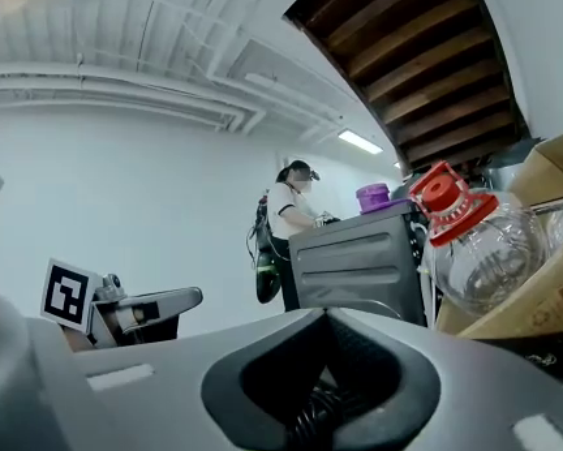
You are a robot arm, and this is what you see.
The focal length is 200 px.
real distance the surface at x=425, y=194 to the surface at x=426, y=52 (m) = 1.62
which nearer the surface at x=301, y=67 vs the surface at x=362, y=144 = surface at x=301, y=67
straight-line distance the surface at x=301, y=67 to the surface at x=362, y=144 (m) = 1.74
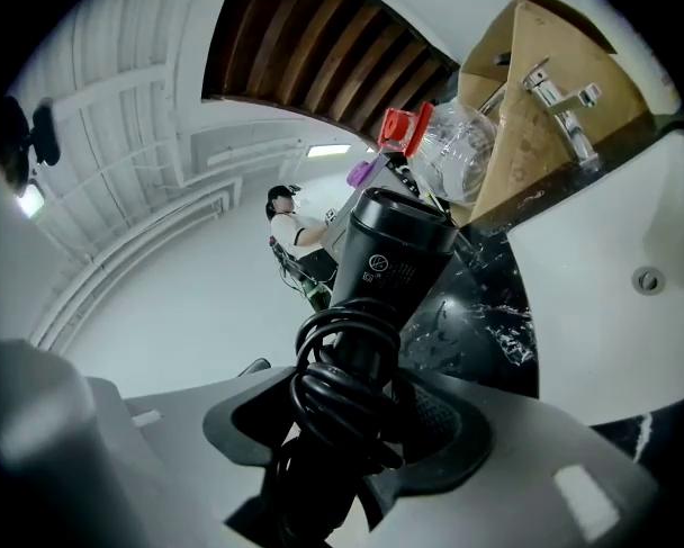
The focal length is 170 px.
real distance the surface at x=306, y=186 to the surface at x=216, y=150 (m) = 1.50
which nearer the surface at x=363, y=149 vs the surface at x=227, y=362 = surface at x=227, y=362
straight-line distance the surface at x=498, y=214 to the surface at x=262, y=329 (m) = 1.90
